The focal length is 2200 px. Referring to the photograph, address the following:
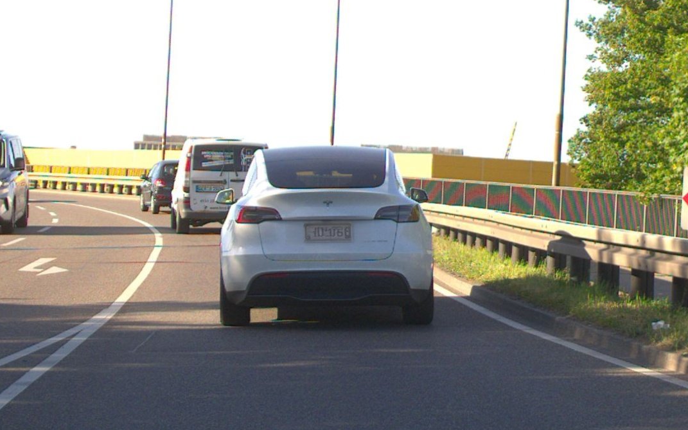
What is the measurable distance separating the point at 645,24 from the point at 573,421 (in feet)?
102

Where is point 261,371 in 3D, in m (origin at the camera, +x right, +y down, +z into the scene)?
(-0.60, 1.12, 15.99)

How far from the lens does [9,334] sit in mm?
19349

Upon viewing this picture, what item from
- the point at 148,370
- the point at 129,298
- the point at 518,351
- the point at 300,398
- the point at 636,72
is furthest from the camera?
the point at 636,72

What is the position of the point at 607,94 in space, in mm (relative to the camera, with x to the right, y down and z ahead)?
(5158, -2348, 42946)

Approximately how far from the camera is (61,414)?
524 inches

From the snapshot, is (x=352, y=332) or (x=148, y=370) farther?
(x=352, y=332)

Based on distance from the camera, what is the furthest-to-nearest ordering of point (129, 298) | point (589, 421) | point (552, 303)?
point (129, 298), point (552, 303), point (589, 421)

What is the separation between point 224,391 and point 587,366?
10.2 ft

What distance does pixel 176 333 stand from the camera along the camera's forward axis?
1935cm

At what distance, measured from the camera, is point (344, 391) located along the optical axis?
1455 centimetres

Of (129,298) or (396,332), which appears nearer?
(396,332)

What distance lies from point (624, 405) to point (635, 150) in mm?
28200

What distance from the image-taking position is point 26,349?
17770 millimetres

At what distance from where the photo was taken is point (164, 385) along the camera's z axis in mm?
15157

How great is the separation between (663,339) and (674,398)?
2.66 m

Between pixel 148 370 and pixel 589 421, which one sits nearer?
pixel 589 421

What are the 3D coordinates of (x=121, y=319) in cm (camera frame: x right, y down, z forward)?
(-212, 99, 2104)

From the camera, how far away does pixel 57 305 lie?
22.7 metres

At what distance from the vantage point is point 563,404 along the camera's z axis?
13.8 meters

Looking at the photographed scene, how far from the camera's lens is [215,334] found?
19.3 metres

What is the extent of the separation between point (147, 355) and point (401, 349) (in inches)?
80.4

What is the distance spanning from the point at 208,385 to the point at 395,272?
3997mm
